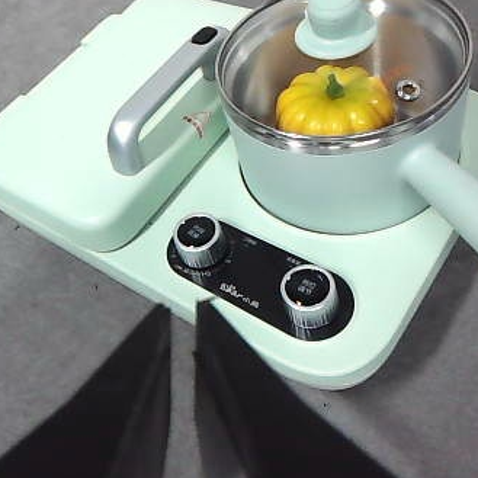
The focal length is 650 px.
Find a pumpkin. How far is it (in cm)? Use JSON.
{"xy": [336, 105], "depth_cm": 43.9}
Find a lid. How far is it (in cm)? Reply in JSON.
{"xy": [345, 41], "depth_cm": 39.4}
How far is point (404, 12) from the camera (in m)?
0.433
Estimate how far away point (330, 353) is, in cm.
38.1
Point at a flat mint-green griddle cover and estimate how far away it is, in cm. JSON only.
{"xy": [80, 132], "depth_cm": 51.3}
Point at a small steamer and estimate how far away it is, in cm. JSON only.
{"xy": [345, 185], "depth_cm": 39.4}
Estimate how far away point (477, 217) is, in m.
0.345
